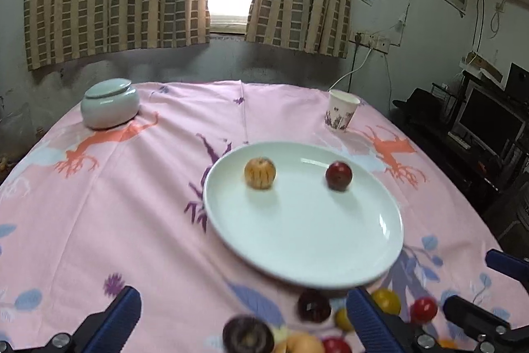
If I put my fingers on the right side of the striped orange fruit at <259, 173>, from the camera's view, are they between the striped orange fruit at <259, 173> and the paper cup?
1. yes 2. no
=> 1
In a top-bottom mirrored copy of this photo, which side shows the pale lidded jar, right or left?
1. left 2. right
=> 1
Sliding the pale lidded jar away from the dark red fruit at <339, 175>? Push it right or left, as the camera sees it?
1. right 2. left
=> 2
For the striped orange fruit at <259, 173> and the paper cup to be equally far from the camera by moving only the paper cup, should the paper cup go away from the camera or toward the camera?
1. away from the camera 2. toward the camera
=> 2
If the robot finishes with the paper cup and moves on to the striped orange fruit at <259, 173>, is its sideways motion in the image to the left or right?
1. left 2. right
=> 1
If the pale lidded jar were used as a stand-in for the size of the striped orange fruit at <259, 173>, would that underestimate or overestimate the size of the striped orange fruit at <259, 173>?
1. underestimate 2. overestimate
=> 2
